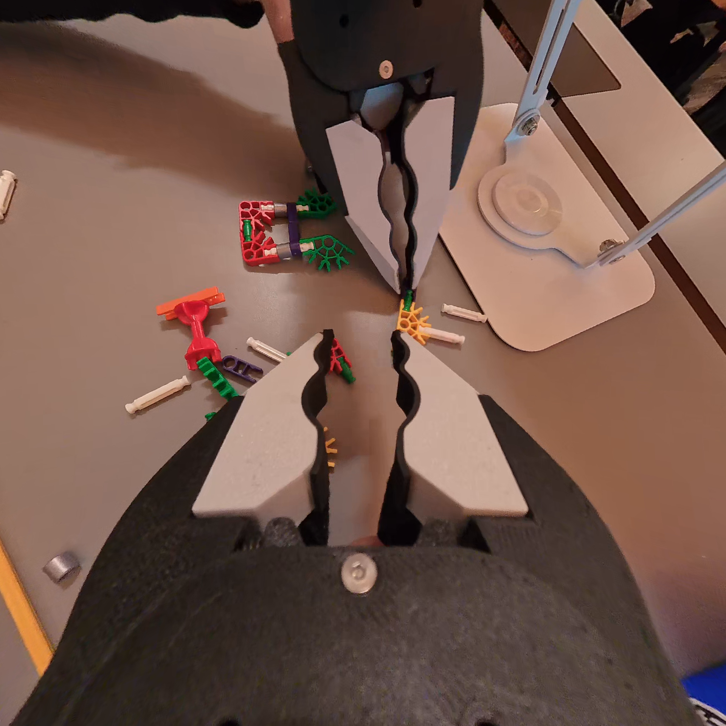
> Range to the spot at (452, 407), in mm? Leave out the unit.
89
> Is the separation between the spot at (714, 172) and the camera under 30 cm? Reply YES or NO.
YES.
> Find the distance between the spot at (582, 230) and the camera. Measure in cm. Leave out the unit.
26.0
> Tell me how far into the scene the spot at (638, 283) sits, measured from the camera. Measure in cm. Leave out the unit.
25.5
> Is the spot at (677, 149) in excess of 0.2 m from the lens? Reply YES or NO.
YES.
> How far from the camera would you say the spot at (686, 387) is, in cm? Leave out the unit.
23.6
